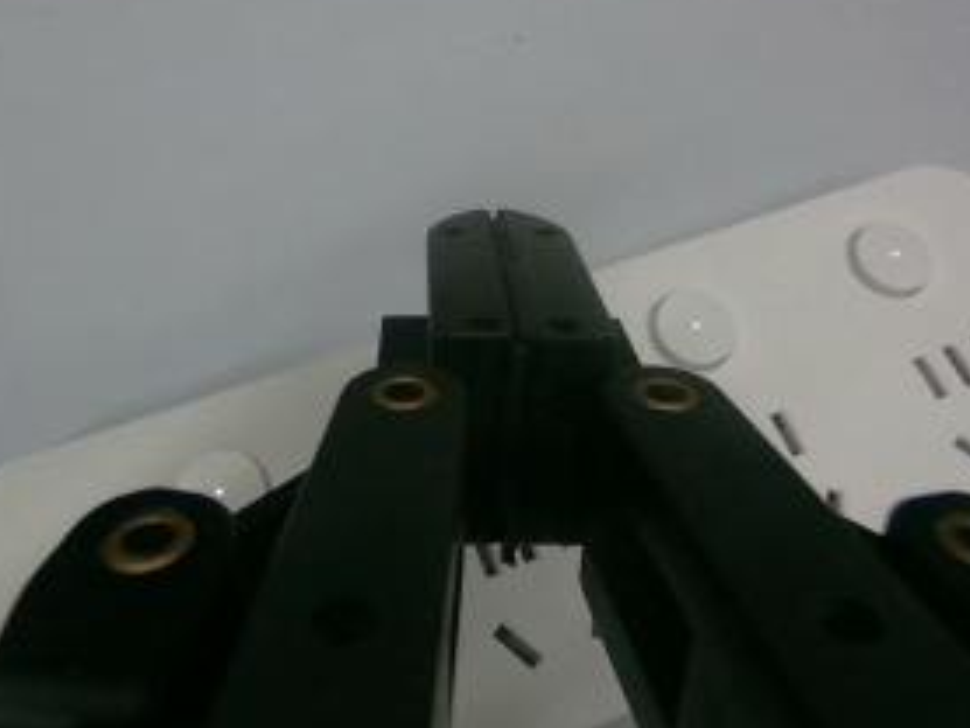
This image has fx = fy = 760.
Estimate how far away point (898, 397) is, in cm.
13.1
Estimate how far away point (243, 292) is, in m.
0.17
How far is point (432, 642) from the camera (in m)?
0.05
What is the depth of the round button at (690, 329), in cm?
13.6
